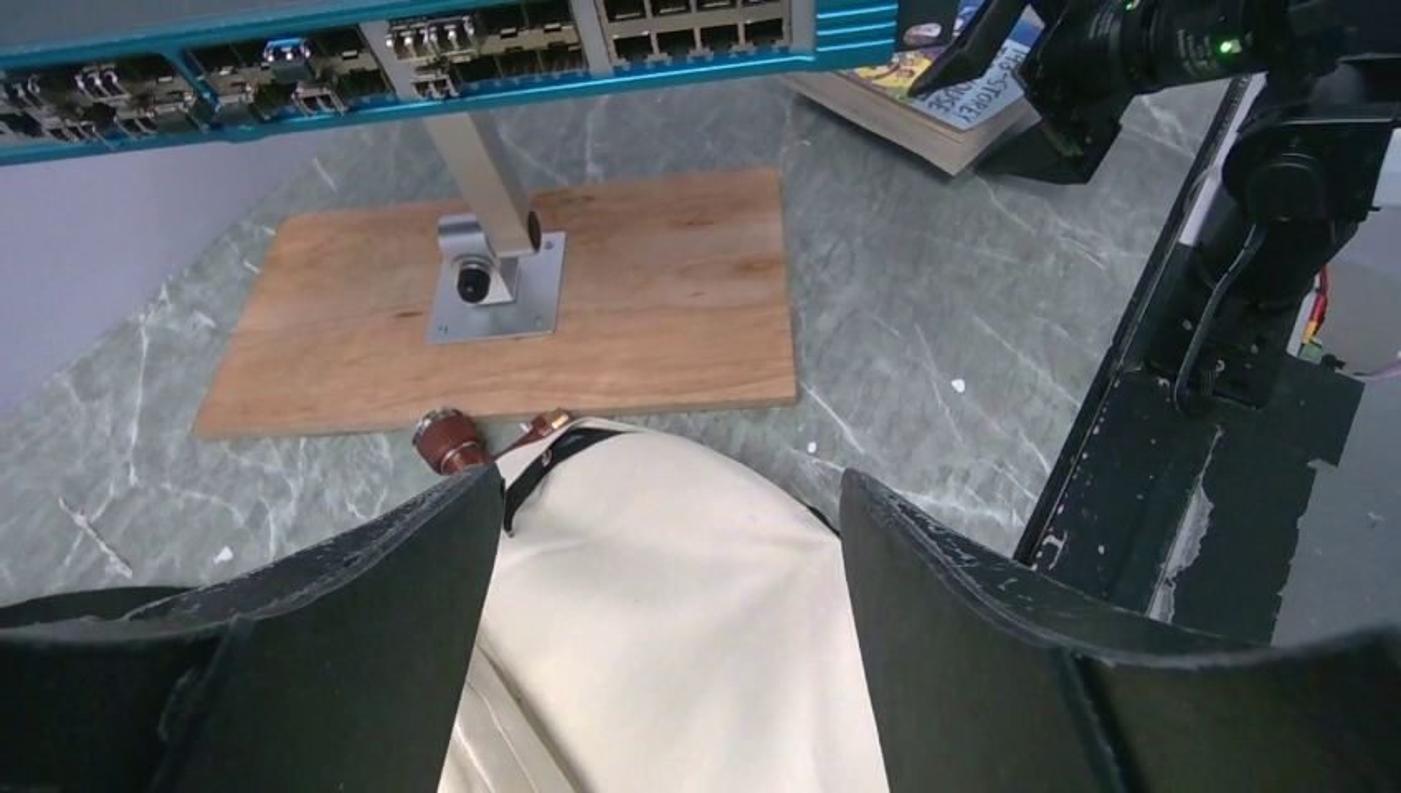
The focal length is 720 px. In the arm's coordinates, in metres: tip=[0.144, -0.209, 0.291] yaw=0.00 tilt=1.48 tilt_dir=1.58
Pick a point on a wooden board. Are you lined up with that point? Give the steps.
Wooden board: at (673, 331)
Going straight down, the gripper lands at: (742, 696)
Gap right in the image ≈ -0.046 m
Gap up in the image ≈ 0.253 m
Image right, in the arm's axes = (cos(yaw), sin(yaw)) = (cos(0.00), sin(0.00)) = (1.000, 0.000)
Image up, in the arm's axes = (-sin(yaw), cos(yaw)) = (0.000, 1.000)
Move = gap right × image right + gap up × image up = -0.046 × (1.000, 0.000) + 0.253 × (0.000, 1.000) = (-0.046, 0.253) m
New position = tip + move = (0.144, -0.209) + (-0.046, 0.253) = (0.098, 0.044) m
Distance to move = √((-0.046)² + 0.253²) = 0.257 m
Lined up (within 0.02 m)? 0.257 ≥ 0.02, so no
